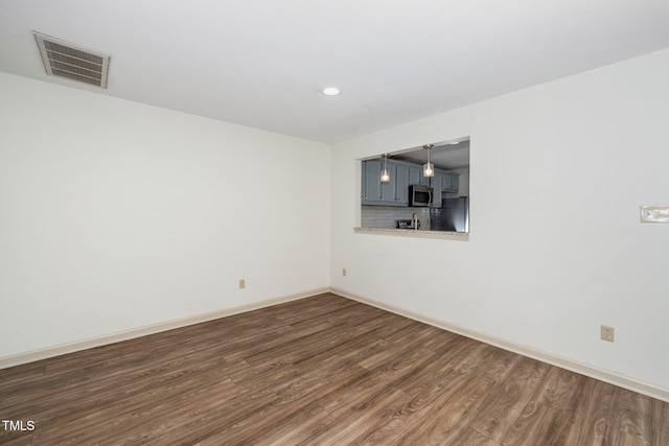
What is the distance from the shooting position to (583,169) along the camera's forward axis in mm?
2348

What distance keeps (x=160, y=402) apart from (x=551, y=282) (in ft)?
10.7

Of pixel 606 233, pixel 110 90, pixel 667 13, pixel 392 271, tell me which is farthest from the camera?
pixel 392 271

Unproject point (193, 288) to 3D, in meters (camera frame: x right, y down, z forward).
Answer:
(-1.70, 0.79, 3.43)

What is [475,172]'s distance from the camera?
3.02 meters

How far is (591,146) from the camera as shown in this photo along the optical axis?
7.56ft

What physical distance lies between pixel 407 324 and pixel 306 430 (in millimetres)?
1977

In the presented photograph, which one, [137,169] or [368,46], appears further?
[137,169]

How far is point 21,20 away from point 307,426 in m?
3.11

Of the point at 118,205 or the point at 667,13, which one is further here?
the point at 118,205

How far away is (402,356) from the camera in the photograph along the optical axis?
8.67ft

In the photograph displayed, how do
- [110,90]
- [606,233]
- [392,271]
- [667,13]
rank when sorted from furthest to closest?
[392,271], [110,90], [606,233], [667,13]

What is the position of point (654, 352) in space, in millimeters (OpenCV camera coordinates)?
(2320, 939, 2061)

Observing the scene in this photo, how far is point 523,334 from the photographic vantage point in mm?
2686

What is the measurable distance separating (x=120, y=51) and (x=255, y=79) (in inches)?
38.3

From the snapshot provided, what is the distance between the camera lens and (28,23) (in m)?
1.80

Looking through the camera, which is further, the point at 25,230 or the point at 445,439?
the point at 25,230

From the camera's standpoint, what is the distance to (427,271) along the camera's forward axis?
3484 millimetres

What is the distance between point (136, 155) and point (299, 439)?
3.07 meters

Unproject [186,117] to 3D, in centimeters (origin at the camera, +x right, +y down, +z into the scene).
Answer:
(-174, -124, 335)

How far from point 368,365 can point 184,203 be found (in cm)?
268

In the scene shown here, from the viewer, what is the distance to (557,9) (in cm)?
164

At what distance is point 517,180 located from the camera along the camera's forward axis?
272 centimetres
